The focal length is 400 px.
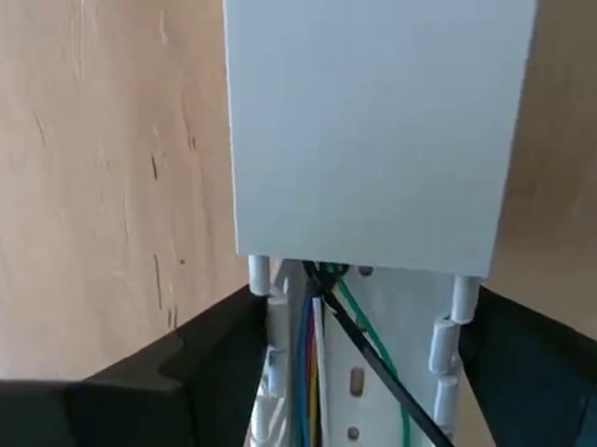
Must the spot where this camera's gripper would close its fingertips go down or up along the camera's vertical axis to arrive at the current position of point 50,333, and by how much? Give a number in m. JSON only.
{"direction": "down", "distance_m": 0.027}

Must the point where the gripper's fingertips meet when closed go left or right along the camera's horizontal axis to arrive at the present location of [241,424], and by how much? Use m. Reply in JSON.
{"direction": "left", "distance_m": 0.028}

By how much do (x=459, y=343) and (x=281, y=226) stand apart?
55mm

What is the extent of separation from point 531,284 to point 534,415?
65mm

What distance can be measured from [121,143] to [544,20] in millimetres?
133

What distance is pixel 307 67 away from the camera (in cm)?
6.7

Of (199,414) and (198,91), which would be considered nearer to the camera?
(199,414)

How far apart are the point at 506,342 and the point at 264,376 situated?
0.055m

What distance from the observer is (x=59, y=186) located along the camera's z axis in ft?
0.500

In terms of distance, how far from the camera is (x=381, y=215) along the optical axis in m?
0.072

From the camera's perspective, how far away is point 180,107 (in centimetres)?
13.1

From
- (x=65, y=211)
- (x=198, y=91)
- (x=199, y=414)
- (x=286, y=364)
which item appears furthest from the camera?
(x=65, y=211)

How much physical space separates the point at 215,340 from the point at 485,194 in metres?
0.053

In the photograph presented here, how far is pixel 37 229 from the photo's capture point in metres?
0.161

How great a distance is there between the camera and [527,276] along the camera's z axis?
0.399 ft

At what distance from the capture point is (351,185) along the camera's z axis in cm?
7.2

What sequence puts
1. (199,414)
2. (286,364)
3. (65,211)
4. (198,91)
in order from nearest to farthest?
(199,414) → (286,364) → (198,91) → (65,211)

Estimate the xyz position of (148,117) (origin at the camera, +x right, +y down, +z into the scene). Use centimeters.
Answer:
(-4.9, -3.5, 13.5)

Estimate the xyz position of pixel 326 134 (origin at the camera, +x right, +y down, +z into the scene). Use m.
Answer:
(0.005, -0.015, 0.070)

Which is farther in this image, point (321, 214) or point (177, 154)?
point (177, 154)

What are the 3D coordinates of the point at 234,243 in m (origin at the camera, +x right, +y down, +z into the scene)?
(-0.022, 0.007, 0.142)

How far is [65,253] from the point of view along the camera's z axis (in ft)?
0.530

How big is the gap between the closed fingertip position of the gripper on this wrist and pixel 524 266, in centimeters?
5.6

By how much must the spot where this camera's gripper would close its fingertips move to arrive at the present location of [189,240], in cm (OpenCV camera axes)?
(-5.5, -1.4, 3.8)

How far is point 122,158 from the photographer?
142 mm

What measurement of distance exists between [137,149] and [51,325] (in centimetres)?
9.3

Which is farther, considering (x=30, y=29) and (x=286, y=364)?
(x=30, y=29)
